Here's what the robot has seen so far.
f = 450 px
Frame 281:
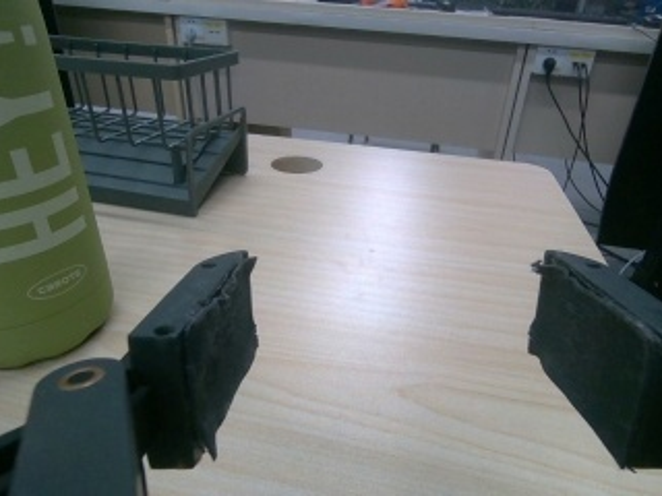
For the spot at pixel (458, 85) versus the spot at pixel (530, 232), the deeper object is the spot at pixel (458, 85).
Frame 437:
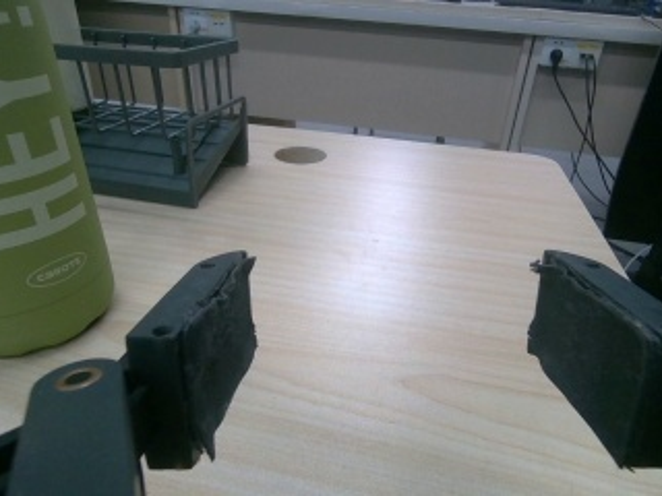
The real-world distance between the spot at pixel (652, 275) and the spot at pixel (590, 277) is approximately 149.5 centimeters.
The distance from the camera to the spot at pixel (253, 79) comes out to 161.6 centimeters.
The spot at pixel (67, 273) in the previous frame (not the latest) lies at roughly 19.4 centimeters from the camera.
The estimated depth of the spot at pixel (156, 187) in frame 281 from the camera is 33.7 centimeters.
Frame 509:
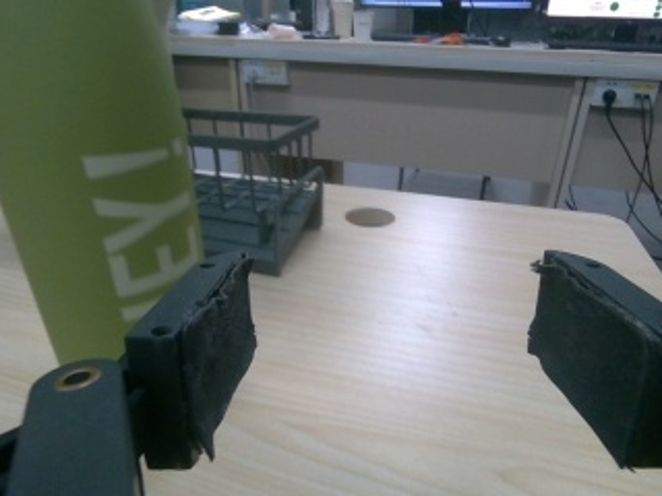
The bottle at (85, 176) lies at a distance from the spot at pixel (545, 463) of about 22.0 centimeters.
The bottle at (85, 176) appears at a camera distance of 15.6 centimeters.
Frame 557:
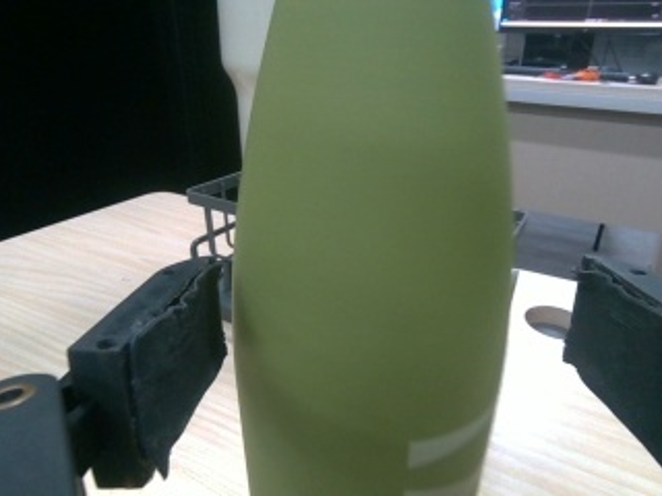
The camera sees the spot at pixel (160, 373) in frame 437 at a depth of 6.8 centimeters.
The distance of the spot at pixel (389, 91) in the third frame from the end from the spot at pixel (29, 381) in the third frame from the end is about 150.1 centimeters.
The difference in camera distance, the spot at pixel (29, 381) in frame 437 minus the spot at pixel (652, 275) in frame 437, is -108.9 centimeters.
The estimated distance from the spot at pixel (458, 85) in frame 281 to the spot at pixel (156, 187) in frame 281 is 135.7 centimeters.
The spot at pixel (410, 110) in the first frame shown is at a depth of 154.5 centimeters.
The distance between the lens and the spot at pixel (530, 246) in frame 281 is 31.4 centimeters.
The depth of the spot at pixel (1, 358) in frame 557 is 31.8 centimeters.
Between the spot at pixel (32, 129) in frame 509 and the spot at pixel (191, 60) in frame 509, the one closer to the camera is the spot at pixel (32, 129) in frame 509.
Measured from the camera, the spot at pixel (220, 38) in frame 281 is 155.1 centimeters away.
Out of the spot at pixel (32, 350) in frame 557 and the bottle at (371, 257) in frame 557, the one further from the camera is the spot at pixel (32, 350) in frame 557.
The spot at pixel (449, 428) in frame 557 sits 9.1 centimeters from the camera.
